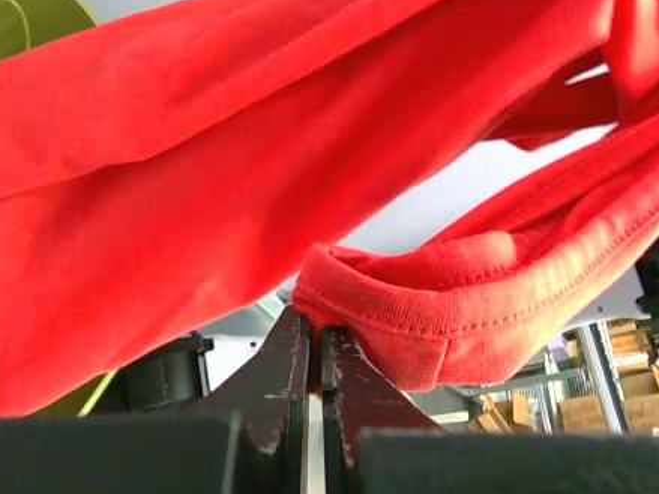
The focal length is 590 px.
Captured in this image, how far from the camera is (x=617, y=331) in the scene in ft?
12.613

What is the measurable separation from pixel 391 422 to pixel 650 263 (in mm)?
365

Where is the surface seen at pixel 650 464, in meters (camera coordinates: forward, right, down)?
(0.033, 0.018, 0.012)

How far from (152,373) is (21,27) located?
0.314 m

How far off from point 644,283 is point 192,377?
0.353 meters

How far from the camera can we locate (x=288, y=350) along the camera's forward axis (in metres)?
0.110

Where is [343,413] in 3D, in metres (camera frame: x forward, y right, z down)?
(0.081, 0.002, 0.023)

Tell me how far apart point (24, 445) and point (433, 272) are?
0.110 m

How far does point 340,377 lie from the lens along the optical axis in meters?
0.096

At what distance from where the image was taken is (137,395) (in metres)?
0.494

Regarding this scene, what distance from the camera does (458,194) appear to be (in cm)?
76.6

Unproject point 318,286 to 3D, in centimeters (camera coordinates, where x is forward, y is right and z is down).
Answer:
(13.8, -0.3, 0.9)

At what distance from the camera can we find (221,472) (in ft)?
0.117

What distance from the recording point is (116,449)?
33 mm

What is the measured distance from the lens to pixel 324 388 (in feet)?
0.308

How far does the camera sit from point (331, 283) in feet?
0.445
